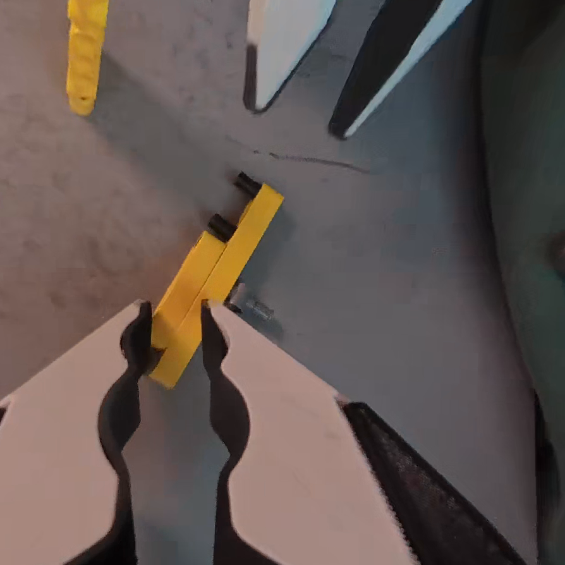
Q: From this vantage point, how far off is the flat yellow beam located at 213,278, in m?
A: around 0.155 meters
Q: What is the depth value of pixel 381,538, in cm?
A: around 7.1 centimeters
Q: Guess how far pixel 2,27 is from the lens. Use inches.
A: around 5.9 inches
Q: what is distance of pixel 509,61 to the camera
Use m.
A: around 0.200 meters
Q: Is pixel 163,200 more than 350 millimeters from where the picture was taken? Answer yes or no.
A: no
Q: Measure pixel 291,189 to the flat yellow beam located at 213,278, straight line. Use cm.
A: around 4.5 centimeters
